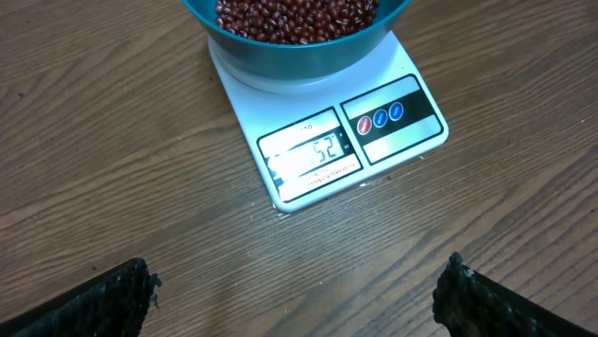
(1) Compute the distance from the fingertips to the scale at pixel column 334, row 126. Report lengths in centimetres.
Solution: 16.2
